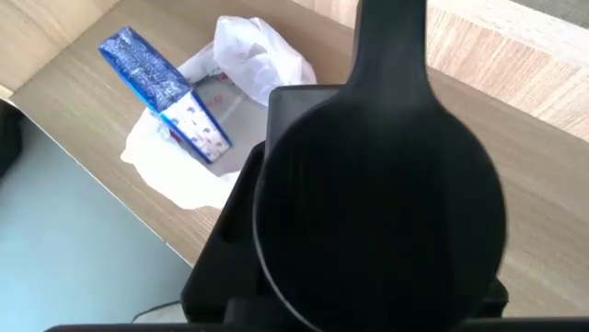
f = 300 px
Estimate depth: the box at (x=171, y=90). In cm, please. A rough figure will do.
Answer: 34 cm
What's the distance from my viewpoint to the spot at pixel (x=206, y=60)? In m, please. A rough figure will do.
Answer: 0.52 m
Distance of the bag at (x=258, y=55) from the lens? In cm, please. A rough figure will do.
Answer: 51 cm
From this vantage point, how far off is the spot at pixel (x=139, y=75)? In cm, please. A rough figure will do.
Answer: 35 cm
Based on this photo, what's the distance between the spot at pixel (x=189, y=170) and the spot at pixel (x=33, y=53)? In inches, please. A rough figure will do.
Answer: 18 in
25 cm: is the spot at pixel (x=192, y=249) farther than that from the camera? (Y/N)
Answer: Y
